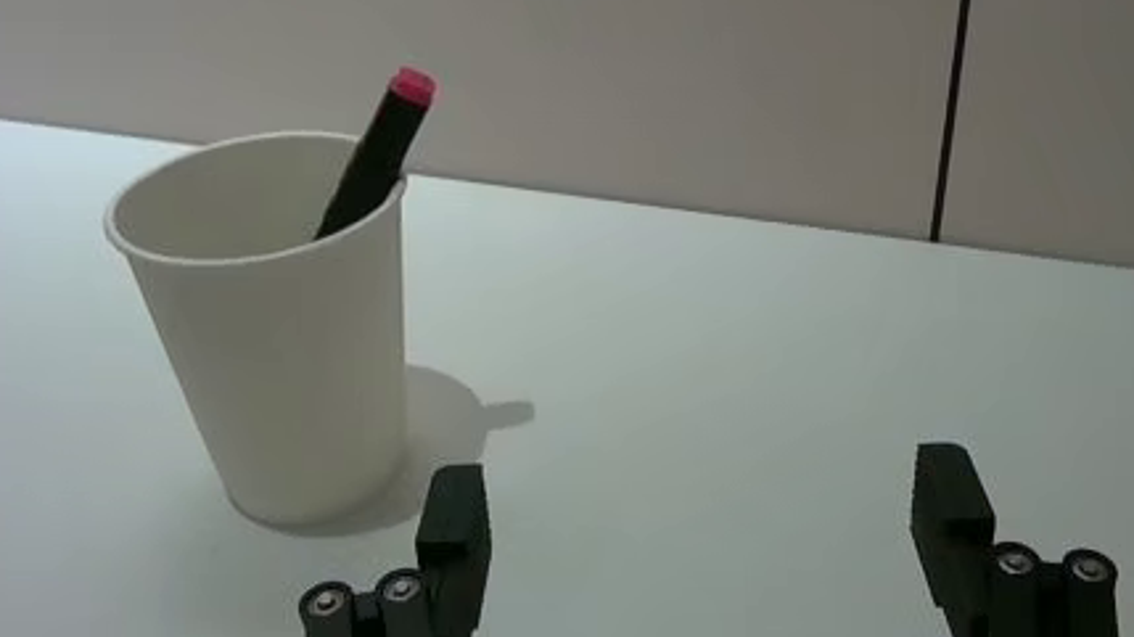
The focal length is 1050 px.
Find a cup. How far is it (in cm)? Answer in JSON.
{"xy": [278, 326], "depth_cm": 29.5}
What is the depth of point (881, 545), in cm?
33.4
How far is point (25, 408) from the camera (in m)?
0.395
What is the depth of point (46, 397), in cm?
40.0
